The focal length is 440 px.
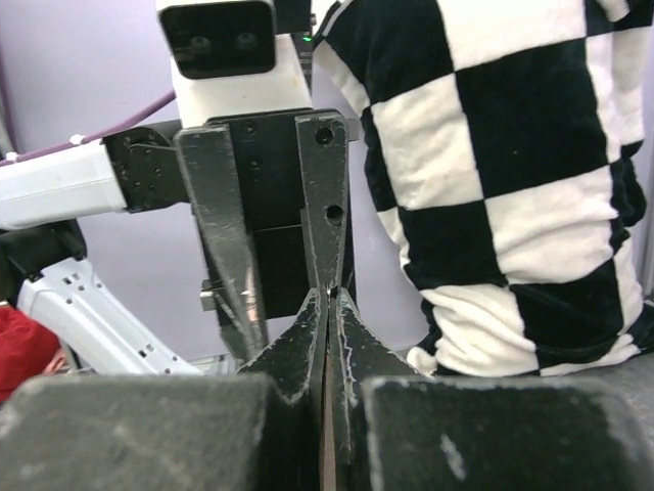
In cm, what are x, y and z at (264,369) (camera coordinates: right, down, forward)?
(-1.1, 2.3, 8.1)

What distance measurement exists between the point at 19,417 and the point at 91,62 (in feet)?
2.267

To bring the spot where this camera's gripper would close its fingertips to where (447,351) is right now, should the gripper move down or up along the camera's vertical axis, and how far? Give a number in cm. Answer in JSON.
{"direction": "down", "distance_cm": 13.1}

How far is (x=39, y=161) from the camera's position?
0.356 metres

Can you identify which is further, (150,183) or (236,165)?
(150,183)

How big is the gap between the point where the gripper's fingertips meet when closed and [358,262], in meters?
0.599

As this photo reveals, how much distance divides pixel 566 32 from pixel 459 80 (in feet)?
0.409

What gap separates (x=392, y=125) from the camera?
533mm

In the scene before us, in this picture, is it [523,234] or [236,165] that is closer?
[236,165]

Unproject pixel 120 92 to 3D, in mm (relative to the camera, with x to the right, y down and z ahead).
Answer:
(-288, -213, 617)

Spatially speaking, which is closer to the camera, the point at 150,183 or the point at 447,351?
the point at 150,183

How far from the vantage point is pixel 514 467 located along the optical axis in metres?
0.030

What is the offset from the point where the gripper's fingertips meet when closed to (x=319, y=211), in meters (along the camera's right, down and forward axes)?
(-0.004, -0.031, 0.031)

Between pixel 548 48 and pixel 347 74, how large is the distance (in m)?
0.229

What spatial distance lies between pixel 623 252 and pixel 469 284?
212mm

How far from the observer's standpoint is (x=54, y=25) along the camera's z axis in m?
0.580

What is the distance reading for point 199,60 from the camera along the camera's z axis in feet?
0.590

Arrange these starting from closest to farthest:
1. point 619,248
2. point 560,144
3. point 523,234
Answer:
point 560,144 < point 523,234 < point 619,248

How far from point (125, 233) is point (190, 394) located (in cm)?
72.4

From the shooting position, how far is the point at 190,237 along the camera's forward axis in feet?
2.313

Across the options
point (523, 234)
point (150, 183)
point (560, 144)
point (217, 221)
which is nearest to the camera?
point (217, 221)

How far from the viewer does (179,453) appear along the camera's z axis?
0.031 metres

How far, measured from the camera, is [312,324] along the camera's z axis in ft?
0.352

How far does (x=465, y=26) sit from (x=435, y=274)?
12.09 inches

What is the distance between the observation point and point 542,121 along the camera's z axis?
0.478 metres

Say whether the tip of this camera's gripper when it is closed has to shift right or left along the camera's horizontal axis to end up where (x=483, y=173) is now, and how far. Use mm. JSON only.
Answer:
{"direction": "right", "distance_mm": 179}

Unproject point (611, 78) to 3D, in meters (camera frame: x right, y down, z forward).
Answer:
(0.355, -0.208, 0.541)
